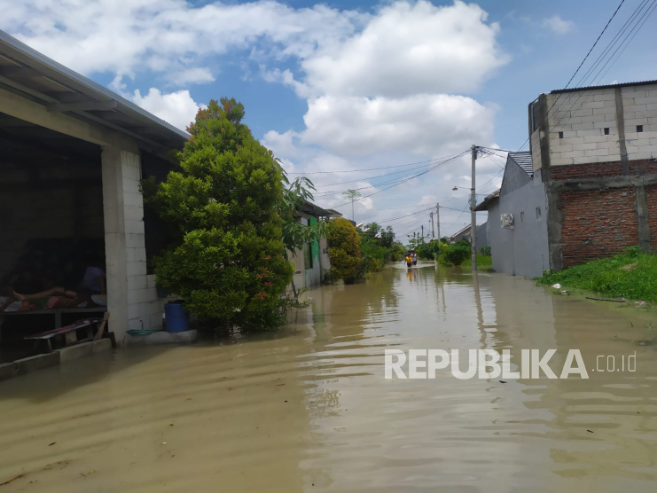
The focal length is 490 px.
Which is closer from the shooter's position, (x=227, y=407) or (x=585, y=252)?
(x=227, y=407)

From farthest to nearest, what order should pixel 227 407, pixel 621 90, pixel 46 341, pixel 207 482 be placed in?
pixel 621 90, pixel 46 341, pixel 227 407, pixel 207 482

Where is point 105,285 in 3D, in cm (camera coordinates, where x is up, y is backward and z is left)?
(-72, -928, 419)

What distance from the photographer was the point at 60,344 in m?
8.23

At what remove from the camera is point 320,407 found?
15.5 ft

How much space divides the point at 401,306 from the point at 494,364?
21.4 ft

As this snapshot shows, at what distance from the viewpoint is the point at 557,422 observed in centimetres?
398

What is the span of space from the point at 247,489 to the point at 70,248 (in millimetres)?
9029

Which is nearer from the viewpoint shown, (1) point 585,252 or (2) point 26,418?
(2) point 26,418

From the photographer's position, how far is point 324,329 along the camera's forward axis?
9268 mm

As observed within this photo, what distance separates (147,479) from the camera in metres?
3.41

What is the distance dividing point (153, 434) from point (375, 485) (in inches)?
83.4

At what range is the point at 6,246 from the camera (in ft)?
33.8

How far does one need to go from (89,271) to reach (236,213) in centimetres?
331

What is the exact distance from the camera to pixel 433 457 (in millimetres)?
3504

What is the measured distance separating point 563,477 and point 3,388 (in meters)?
6.03

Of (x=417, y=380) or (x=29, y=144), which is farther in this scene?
(x=29, y=144)

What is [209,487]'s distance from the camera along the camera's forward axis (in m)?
3.25

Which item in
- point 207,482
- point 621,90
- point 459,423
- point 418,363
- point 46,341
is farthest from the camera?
point 621,90

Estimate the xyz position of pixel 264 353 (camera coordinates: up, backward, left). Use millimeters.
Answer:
(-1571, -7244, 937)

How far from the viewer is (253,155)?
839cm

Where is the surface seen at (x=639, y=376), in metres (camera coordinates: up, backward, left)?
(-1.36, -5.10, -3.26)

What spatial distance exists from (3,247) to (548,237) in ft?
50.1
